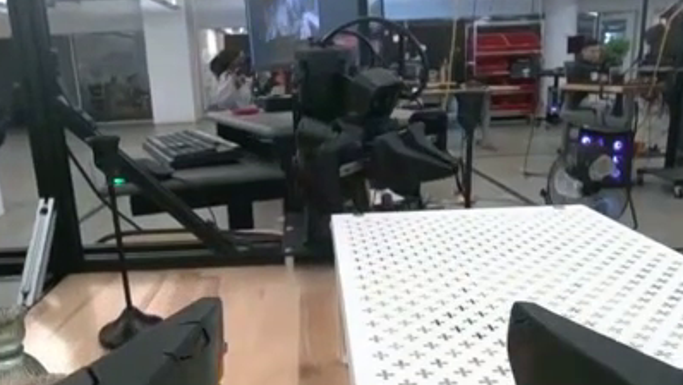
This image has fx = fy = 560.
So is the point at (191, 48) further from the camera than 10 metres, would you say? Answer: nope
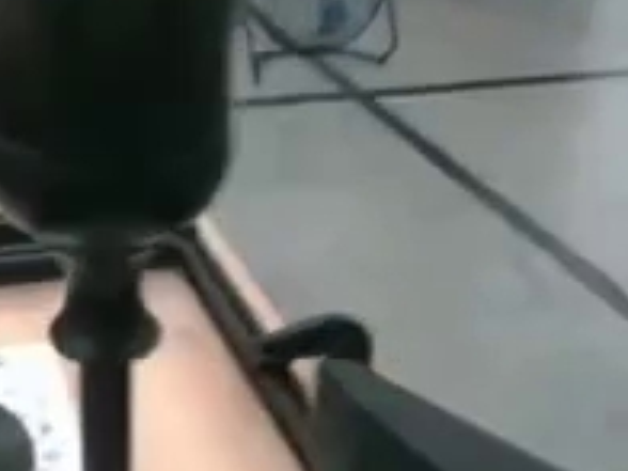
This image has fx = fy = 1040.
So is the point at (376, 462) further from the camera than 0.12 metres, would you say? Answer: nope
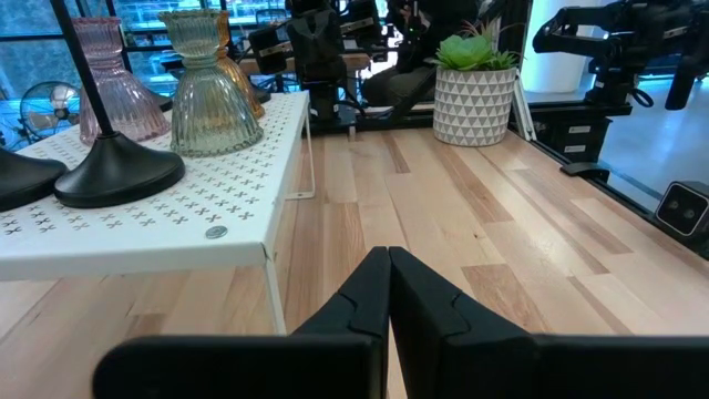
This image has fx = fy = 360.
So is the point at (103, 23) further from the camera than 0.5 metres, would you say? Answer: nope
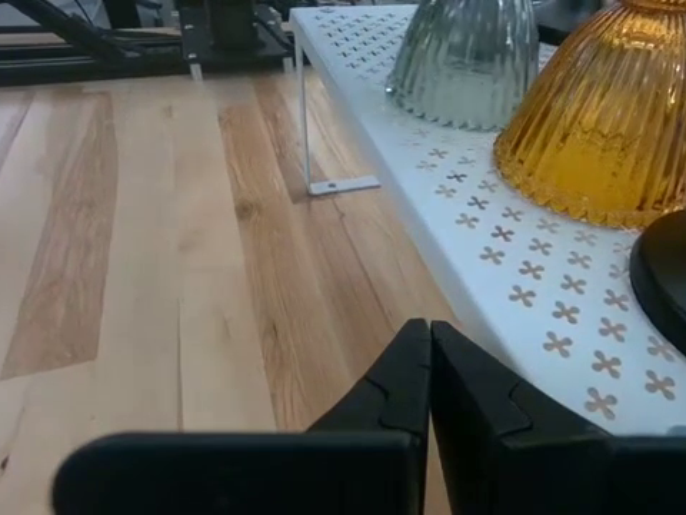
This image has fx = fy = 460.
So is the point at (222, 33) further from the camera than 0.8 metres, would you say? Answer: nope
